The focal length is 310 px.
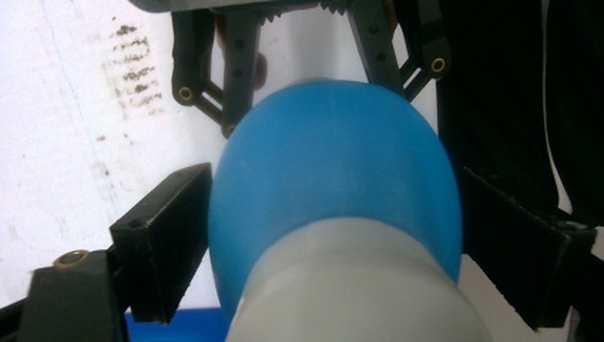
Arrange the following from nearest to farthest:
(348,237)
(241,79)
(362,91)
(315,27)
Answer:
(348,237)
(362,91)
(241,79)
(315,27)

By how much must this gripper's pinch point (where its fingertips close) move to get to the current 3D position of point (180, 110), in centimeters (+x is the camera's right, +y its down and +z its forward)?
(-11.1, -5.7, 14.5)

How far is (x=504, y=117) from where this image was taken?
1.088 feet

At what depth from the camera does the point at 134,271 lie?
0.073 meters

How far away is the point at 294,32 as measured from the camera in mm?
234

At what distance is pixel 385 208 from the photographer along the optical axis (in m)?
0.068

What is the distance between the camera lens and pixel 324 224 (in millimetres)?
65

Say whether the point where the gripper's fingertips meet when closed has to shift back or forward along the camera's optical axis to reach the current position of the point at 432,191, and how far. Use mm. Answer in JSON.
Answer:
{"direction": "back", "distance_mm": 38}

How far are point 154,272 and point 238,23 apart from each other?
7.9cm

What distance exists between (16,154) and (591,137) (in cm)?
54.0

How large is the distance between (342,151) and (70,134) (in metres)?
0.293

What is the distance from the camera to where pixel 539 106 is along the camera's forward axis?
1.022ft

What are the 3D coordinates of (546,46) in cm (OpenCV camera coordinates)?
(23.5, -11.9, 29.2)

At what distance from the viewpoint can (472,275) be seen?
97.8 centimetres

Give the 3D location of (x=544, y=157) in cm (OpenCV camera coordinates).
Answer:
(25.7, -1.4, 32.2)

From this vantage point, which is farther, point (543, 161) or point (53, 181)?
point (543, 161)

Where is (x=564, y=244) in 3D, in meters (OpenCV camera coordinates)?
(0.055, 0.015, 0.064)

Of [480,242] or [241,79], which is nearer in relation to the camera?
[480,242]

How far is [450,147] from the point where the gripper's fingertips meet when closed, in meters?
0.304

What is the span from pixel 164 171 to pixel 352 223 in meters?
0.248

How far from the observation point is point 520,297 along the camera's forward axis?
0.073 metres

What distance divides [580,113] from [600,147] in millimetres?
40

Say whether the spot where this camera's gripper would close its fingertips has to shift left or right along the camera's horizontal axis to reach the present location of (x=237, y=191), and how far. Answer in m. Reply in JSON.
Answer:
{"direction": "left", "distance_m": 0.027}

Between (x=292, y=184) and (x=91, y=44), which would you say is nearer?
(x=292, y=184)

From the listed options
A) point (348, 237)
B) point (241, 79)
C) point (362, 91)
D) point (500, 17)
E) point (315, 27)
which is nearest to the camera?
point (348, 237)

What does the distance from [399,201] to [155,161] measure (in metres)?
0.252

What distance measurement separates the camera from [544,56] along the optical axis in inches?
11.52
